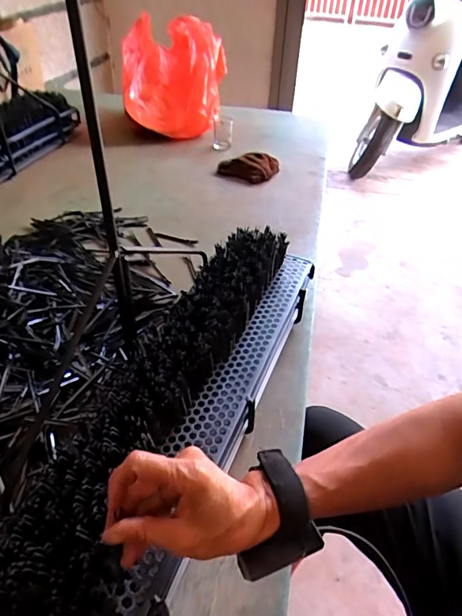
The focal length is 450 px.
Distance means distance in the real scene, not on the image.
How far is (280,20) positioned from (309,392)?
1287 mm

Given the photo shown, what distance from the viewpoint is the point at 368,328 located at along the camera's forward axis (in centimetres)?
150.8

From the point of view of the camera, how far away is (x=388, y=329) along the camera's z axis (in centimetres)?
152.7

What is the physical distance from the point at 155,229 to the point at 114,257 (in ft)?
1.50

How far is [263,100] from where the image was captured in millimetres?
2113

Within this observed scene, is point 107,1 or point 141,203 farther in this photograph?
point 107,1

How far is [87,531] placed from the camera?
1.125 feet

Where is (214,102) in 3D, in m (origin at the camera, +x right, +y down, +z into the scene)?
(-0.045, -0.568, 1.243)

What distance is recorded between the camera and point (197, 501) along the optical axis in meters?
0.30

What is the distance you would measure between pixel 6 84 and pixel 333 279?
47.89 inches

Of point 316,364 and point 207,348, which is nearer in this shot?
point 207,348

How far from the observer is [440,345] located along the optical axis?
1.47 metres

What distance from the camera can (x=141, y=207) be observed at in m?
0.97

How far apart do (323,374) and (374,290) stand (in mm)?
499

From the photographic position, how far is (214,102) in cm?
124.3

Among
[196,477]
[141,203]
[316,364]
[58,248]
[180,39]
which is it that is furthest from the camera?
[316,364]

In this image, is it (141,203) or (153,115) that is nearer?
(141,203)

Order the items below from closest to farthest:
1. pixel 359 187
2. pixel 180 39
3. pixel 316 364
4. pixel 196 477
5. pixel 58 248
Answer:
1. pixel 196 477
2. pixel 58 248
3. pixel 180 39
4. pixel 316 364
5. pixel 359 187

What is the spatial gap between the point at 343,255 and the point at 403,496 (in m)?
1.52

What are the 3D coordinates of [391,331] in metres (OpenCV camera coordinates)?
(0.543, 0.079, 1.517)

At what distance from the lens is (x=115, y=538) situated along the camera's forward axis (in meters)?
0.31

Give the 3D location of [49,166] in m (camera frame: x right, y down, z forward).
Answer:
(-0.453, -0.352, 1.122)

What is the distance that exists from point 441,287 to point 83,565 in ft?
5.42
